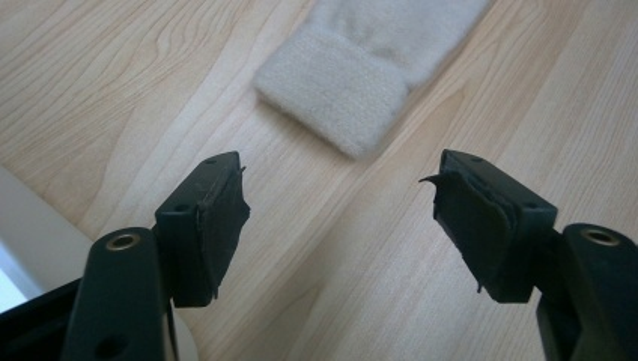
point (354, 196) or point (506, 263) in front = Point (506, 263).
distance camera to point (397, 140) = 7 inches.
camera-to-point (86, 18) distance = 8 inches.
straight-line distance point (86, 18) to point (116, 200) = 5 inches.
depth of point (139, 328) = 2 inches.
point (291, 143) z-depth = 7 inches.
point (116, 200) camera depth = 6 inches.
